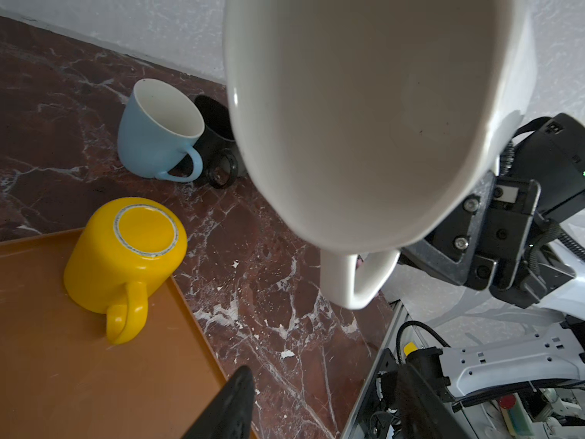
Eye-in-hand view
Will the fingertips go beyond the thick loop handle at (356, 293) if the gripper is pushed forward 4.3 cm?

yes

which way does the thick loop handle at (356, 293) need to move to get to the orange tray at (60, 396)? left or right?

left

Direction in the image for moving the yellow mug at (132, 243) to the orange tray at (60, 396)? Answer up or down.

down

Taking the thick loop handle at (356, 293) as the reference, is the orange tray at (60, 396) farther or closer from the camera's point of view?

farther

